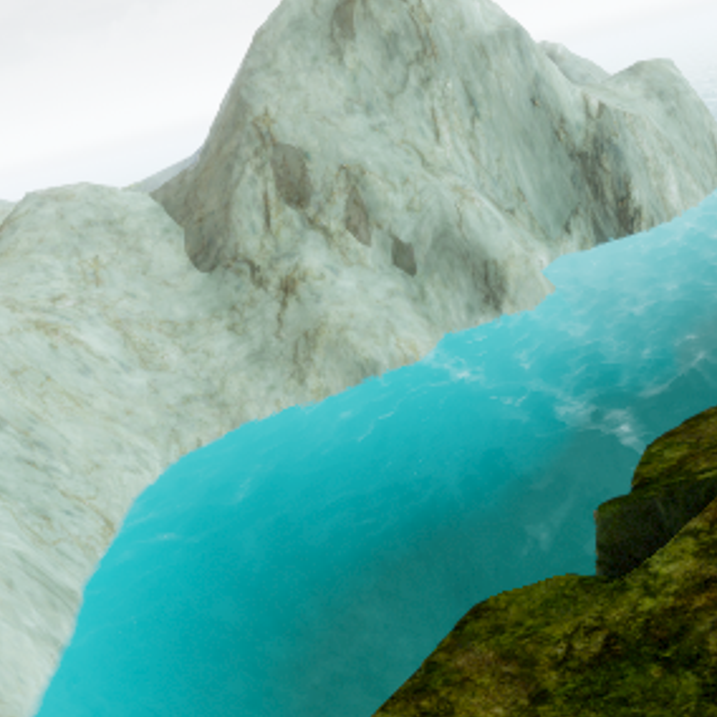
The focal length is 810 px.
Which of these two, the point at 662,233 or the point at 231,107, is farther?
the point at 662,233

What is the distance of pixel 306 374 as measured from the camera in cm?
2585

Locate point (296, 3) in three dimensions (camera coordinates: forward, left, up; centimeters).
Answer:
(3326, 243, 1449)

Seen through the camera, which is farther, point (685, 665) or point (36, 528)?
point (36, 528)

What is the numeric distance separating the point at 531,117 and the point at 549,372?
12203 mm

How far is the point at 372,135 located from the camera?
30.9 metres

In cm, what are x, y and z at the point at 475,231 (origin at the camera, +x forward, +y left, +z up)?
(2951, -439, 472)

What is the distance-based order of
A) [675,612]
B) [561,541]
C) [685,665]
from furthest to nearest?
[561,541] → [675,612] → [685,665]

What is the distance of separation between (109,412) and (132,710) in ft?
31.8

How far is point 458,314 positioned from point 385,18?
13021 mm

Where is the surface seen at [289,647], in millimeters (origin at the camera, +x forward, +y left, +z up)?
(21081, 1743, -7480)

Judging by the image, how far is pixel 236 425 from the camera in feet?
82.4

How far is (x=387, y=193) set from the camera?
2981 cm

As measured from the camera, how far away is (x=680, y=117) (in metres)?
37.8

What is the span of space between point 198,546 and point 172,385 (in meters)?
5.78

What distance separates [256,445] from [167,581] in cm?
554

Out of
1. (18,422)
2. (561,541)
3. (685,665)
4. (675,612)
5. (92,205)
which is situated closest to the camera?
(685,665)

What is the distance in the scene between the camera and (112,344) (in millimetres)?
26390

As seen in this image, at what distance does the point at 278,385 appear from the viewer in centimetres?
2583

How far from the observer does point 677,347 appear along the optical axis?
32.4 meters

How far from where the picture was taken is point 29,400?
22.4 metres

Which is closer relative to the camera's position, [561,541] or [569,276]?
[561,541]

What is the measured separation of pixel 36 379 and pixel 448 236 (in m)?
14.4
